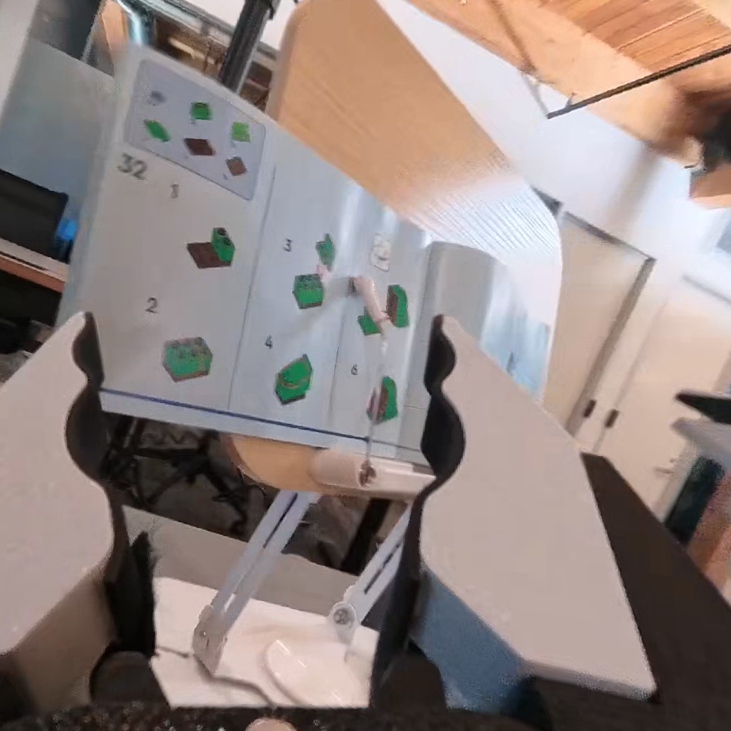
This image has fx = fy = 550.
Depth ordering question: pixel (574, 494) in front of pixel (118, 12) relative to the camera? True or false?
true

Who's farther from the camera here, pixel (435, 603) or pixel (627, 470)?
Pixel (627, 470), it's more distant.

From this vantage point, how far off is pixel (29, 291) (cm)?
136.5 centimeters.

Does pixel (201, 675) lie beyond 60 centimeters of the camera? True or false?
false

